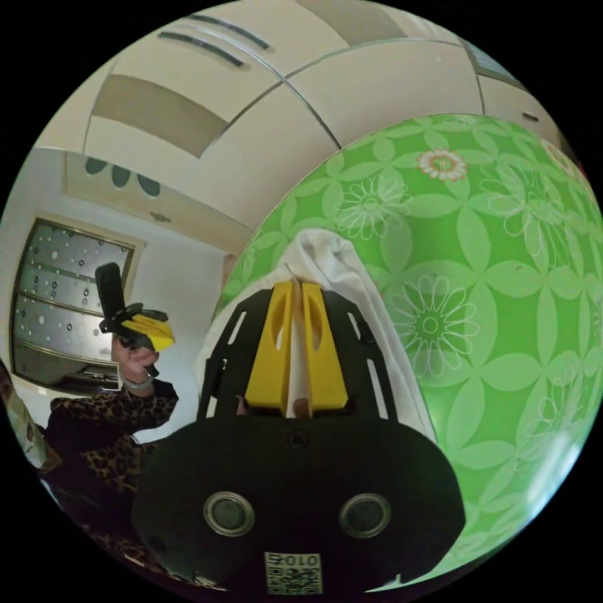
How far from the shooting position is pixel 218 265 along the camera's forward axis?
1865 mm

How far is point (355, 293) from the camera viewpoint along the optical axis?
0.494 ft

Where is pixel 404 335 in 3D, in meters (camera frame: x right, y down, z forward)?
(0.086, 0.023, 0.130)

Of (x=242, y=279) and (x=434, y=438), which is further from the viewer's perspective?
(x=242, y=279)

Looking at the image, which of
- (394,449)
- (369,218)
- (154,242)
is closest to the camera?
(394,449)

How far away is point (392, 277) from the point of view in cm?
14.4

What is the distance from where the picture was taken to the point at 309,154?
0.348m

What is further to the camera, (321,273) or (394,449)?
(321,273)

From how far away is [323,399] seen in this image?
0.060 metres

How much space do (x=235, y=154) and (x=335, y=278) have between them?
0.449 meters

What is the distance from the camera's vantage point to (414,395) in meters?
0.112

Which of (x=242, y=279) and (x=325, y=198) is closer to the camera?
(x=325, y=198)

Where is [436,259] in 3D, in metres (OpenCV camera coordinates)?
(0.116, -0.041, 0.122)

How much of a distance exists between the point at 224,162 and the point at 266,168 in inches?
4.54

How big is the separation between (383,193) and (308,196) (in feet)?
0.363

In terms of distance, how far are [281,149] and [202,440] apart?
1.713 ft

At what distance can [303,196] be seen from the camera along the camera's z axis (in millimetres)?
231

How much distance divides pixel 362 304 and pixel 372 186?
143mm

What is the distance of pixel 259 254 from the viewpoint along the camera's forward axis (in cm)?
26.9

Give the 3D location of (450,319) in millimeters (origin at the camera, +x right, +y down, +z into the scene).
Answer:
(118, 10, 109)

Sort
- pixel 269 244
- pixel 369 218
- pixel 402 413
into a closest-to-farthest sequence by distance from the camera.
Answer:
pixel 402 413 < pixel 369 218 < pixel 269 244

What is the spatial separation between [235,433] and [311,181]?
29.6 cm

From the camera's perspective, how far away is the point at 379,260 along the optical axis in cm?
15.3
